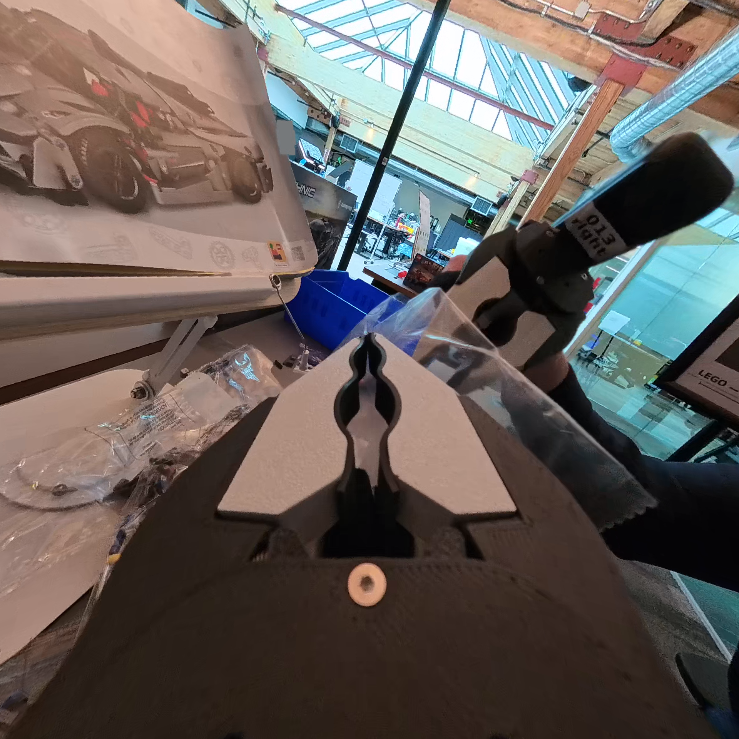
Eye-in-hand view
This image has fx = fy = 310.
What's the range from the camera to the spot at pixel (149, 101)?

18.1 cm or so.

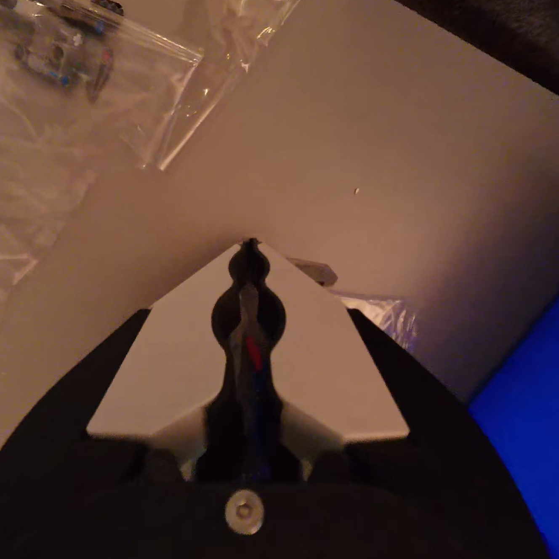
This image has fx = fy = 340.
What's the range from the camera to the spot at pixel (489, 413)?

15.6 cm or so.

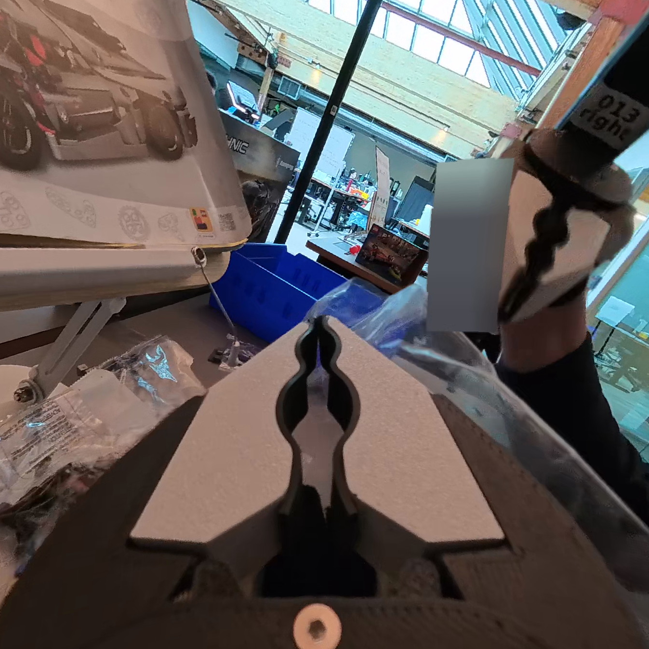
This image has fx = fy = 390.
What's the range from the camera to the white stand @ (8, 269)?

14.5 cm or so.

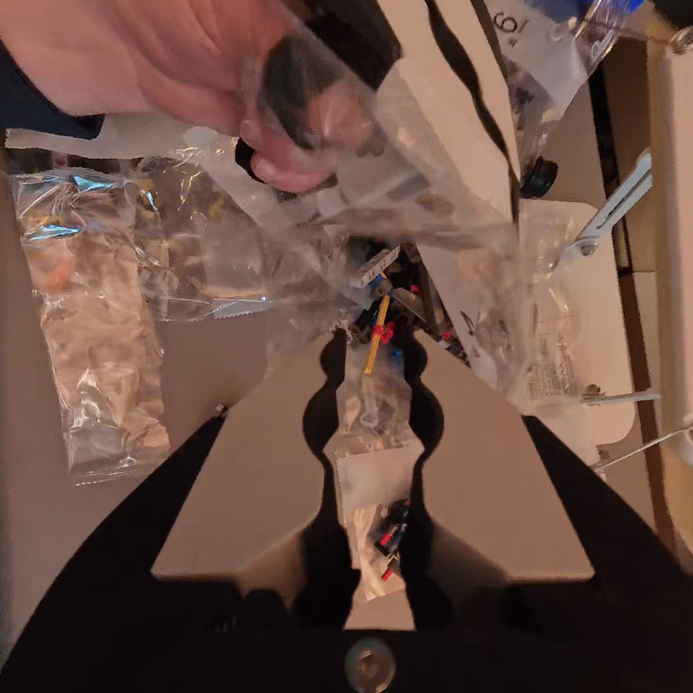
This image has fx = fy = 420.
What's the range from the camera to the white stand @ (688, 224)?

18.8 cm or so.

